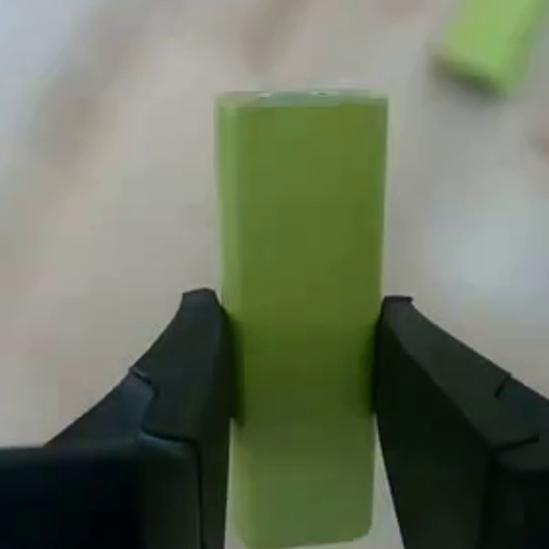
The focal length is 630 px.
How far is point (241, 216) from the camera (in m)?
0.088
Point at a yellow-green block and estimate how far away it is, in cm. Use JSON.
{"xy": [303, 140], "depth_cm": 8.6}
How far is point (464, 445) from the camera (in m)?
0.066
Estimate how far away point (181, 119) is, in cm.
22.3
